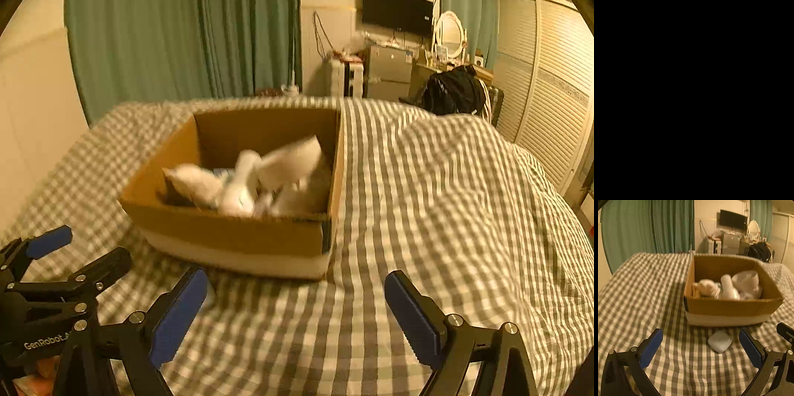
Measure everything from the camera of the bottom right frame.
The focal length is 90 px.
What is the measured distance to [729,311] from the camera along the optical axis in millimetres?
154

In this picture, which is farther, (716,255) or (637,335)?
(716,255)

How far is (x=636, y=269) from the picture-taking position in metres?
0.250

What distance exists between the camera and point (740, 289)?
9.31 inches

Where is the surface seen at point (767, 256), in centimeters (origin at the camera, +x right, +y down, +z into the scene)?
(107.4, -65.3, 100.0)

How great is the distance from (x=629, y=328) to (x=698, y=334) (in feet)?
0.529

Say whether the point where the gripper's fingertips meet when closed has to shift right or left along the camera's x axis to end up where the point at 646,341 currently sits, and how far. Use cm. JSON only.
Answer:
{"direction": "left", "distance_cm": 5.3}

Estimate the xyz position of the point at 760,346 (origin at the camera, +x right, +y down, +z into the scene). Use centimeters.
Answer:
(5.7, 4.3, 6.0)

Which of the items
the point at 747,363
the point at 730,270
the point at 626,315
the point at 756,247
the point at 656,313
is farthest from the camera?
the point at 756,247

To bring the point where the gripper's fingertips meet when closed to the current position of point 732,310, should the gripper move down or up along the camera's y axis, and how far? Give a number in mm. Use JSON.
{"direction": "up", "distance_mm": 22}

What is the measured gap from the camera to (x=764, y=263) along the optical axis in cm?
41.4

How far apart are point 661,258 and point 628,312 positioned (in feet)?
0.858

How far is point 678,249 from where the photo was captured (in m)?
2.063

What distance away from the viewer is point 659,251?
73.94 inches

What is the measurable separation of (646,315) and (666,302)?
0.082 metres

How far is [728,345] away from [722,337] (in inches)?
0.94

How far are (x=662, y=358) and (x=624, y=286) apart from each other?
8.25 inches

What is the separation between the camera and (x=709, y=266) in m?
0.291

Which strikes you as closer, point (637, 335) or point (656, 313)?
point (637, 335)

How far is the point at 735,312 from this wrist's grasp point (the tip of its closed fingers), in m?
0.074

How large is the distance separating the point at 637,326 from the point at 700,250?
2241mm

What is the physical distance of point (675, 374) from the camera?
0.386 feet

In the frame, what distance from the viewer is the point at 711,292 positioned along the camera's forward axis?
0.735ft

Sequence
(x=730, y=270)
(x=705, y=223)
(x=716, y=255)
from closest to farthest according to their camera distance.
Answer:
1. (x=716, y=255)
2. (x=730, y=270)
3. (x=705, y=223)

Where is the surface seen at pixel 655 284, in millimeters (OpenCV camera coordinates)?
(-133, -44, 282)

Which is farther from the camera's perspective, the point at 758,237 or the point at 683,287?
the point at 758,237

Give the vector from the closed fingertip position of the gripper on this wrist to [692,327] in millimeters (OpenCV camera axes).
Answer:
(-14, 30, 94)
